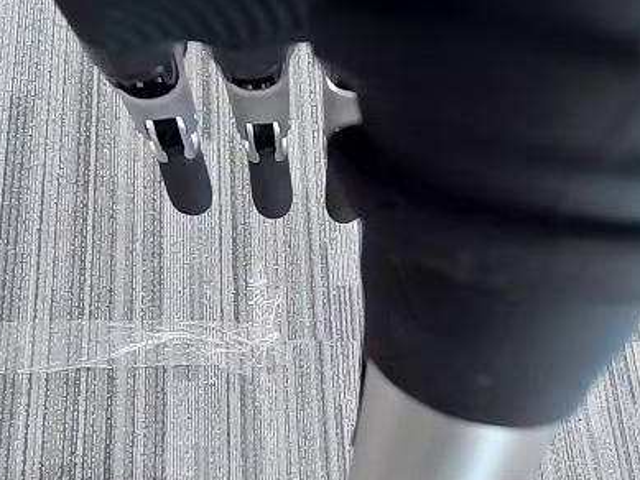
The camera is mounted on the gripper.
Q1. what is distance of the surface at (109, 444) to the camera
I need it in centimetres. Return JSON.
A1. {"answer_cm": 52.3}

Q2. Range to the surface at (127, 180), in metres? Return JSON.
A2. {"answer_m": 0.629}

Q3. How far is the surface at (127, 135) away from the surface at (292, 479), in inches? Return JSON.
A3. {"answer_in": 18.4}

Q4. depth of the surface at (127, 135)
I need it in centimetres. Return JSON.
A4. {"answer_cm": 65.0}

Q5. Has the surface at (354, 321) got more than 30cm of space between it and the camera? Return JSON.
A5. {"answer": true}

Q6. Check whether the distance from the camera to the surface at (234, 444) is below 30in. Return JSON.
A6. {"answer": true}

